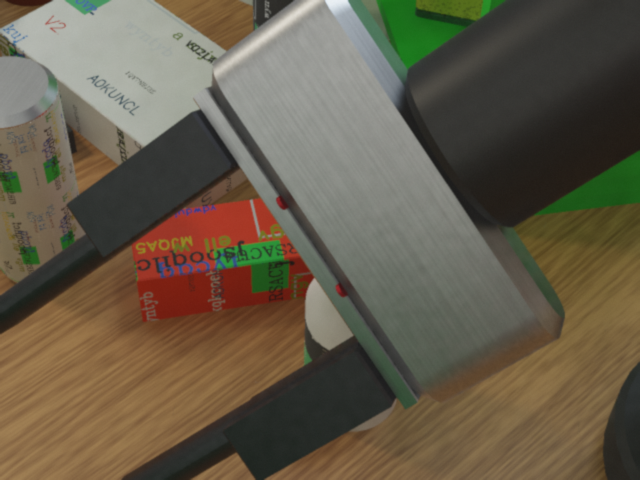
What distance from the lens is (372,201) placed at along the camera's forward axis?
0.35 metres

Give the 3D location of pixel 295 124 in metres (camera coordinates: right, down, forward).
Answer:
(-0.008, -0.036, 0.354)

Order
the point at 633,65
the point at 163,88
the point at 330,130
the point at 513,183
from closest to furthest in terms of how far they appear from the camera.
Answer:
1. the point at 633,65
2. the point at 513,183
3. the point at 330,130
4. the point at 163,88

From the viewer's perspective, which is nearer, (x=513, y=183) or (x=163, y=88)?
(x=513, y=183)

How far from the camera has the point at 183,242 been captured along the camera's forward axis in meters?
0.63

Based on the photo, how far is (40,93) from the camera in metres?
0.57

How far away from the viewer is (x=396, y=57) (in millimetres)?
360

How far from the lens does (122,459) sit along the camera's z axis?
586 mm

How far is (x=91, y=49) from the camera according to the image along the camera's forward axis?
73.5 centimetres

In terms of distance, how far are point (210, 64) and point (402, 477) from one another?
0.30 meters

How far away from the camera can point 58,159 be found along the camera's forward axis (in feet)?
1.95

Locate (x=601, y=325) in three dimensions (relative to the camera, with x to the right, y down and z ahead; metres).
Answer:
(0.161, 0.049, 0.651)

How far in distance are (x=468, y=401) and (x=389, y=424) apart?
46mm

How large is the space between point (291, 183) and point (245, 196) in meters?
0.35

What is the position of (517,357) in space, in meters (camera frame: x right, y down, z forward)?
(0.062, 0.037, 0.358)

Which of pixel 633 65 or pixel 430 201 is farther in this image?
pixel 430 201

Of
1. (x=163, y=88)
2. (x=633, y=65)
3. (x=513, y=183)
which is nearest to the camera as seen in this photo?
(x=633, y=65)

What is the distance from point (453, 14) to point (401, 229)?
0.48 meters

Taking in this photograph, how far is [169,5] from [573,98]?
1.838ft

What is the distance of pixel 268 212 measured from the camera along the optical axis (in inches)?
25.53

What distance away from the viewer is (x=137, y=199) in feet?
1.22

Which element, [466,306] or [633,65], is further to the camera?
[466,306]

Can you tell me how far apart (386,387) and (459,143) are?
0.09m
